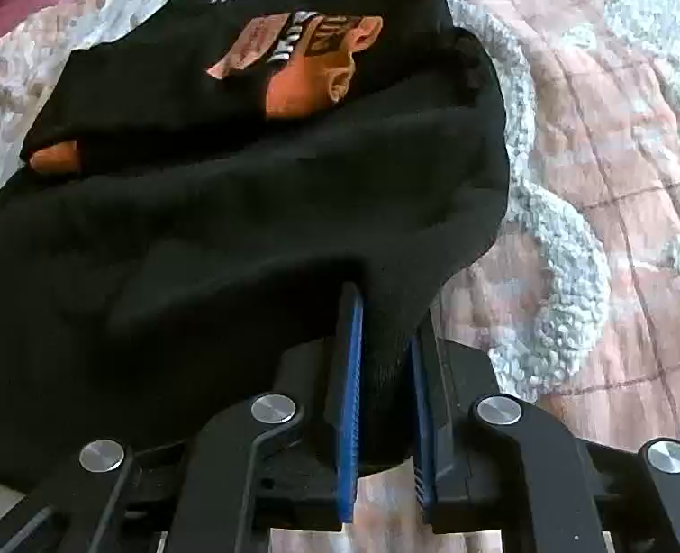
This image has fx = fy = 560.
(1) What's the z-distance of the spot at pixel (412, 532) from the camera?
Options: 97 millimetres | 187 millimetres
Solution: 187 millimetres
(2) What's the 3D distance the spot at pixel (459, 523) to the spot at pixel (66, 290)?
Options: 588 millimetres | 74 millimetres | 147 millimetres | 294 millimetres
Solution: 294 millimetres
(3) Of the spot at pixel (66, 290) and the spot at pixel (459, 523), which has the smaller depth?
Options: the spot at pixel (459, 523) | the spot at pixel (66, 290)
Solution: the spot at pixel (459, 523)
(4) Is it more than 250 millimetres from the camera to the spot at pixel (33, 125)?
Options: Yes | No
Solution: Yes
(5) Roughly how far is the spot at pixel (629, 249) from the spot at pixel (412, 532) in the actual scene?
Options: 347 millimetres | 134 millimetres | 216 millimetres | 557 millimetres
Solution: 134 millimetres
